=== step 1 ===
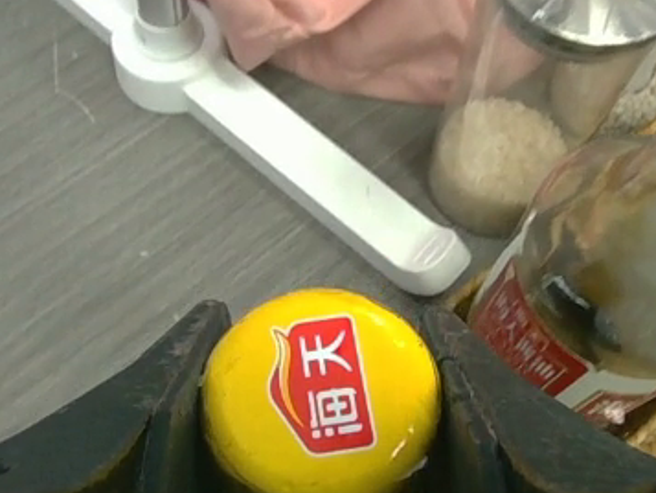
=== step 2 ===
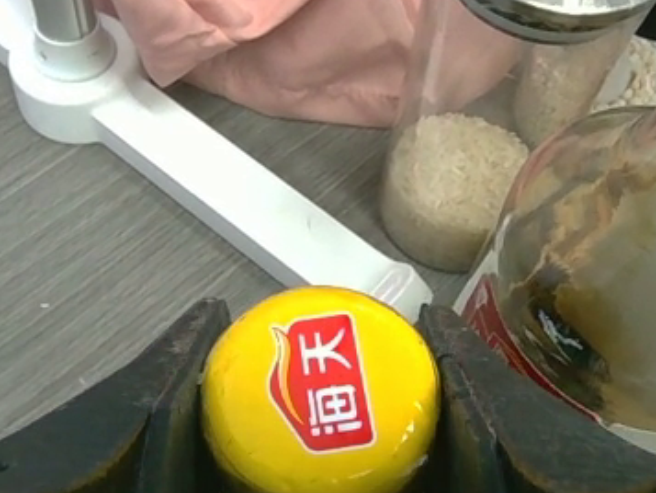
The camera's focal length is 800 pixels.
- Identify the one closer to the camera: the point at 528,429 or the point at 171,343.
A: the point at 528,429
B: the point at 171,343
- A
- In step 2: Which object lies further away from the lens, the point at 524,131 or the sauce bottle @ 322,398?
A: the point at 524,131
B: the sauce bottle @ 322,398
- A
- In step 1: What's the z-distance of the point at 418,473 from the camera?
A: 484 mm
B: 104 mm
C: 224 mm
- B
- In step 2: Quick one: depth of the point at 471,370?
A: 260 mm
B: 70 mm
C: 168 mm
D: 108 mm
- D
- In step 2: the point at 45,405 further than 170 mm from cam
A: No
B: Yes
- B
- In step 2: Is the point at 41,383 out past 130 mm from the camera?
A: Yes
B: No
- A
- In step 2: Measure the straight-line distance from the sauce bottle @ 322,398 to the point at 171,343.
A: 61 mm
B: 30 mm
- B
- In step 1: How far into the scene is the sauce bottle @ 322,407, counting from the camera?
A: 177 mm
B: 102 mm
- B
